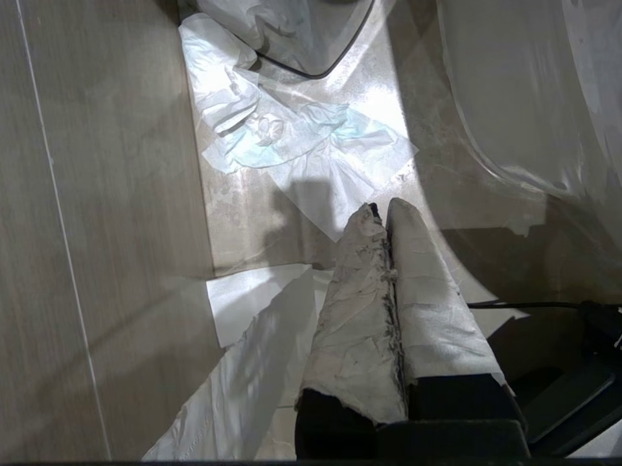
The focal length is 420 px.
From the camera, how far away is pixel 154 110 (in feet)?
1.593

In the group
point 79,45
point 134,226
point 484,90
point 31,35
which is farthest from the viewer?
point 484,90

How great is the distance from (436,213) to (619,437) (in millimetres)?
342

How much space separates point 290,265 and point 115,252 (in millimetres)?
272

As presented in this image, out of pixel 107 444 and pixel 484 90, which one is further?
pixel 484 90

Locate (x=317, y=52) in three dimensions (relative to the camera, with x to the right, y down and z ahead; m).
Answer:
(0.010, -0.241, 0.568)

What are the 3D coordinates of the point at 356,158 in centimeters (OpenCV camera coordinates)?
(6.6, -10.6, 60.0)

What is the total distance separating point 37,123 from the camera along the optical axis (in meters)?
0.311

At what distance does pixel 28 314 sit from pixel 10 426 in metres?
0.067

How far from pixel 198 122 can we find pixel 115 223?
229 millimetres

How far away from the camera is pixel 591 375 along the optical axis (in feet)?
1.275

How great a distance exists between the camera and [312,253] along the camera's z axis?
24.33 inches

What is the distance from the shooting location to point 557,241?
1.922 ft

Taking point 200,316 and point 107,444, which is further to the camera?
point 200,316

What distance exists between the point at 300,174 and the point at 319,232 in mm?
87

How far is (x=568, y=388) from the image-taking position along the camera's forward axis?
399 mm

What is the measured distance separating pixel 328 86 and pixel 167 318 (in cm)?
36.9

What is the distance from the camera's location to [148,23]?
48.9cm

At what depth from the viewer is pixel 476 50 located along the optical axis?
0.488m

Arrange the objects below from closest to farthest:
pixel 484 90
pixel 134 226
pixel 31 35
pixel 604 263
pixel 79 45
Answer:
1. pixel 31 35
2. pixel 79 45
3. pixel 134 226
4. pixel 484 90
5. pixel 604 263

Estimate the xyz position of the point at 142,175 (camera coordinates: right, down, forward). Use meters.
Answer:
(-0.173, -0.059, 0.449)

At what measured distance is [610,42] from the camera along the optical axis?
0.572ft

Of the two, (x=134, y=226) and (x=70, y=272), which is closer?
(x=70, y=272)
